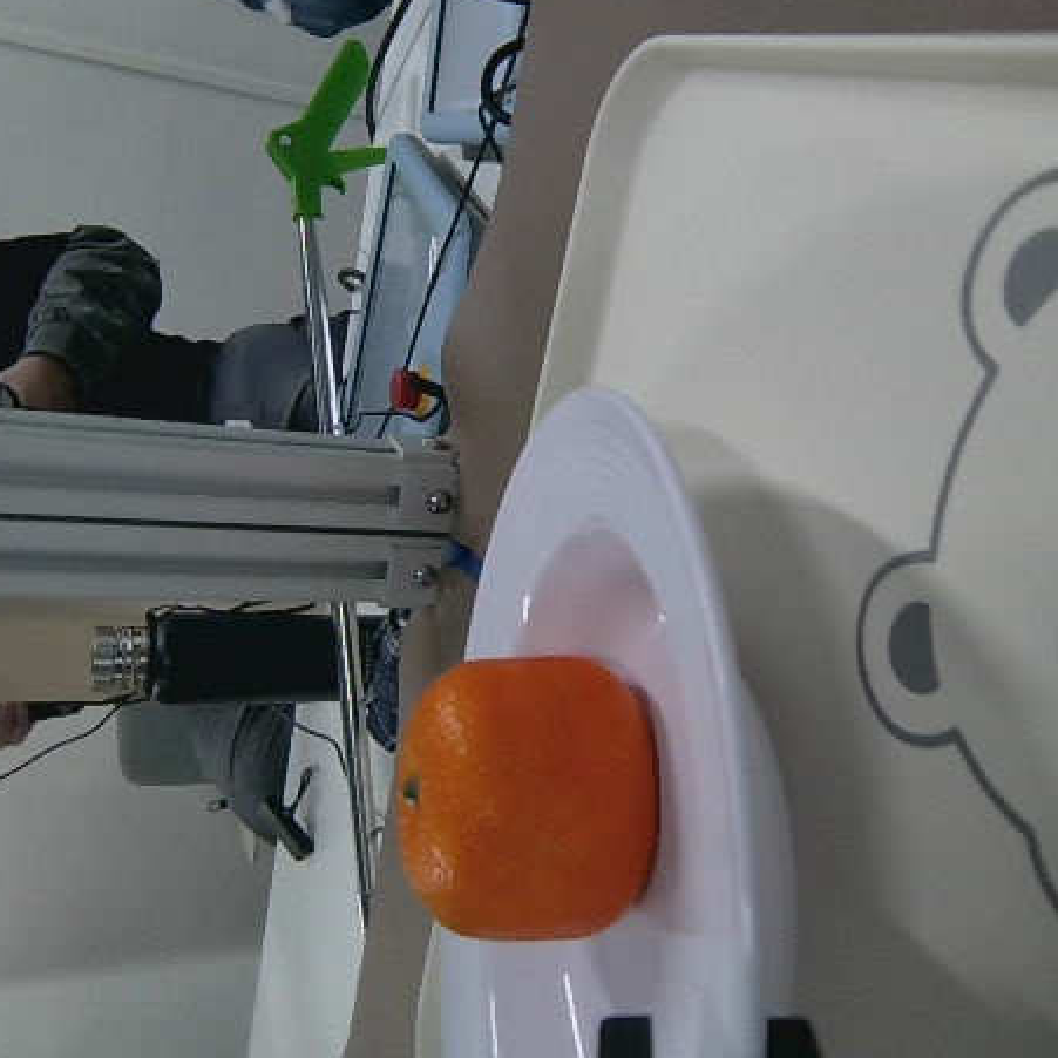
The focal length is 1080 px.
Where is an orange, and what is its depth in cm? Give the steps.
Pixel: (529, 754)
Opposite edges: (525, 660), (525, 939)
Size in the image = 939 - 660 = 279 px
Actual size: about 5.8 cm
Depth = focal length * actual size / size in the image = 1080 * 5.8 / 279 = 22.5 cm
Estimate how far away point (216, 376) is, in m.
1.481
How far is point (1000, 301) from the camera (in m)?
0.187
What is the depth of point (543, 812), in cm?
22.1
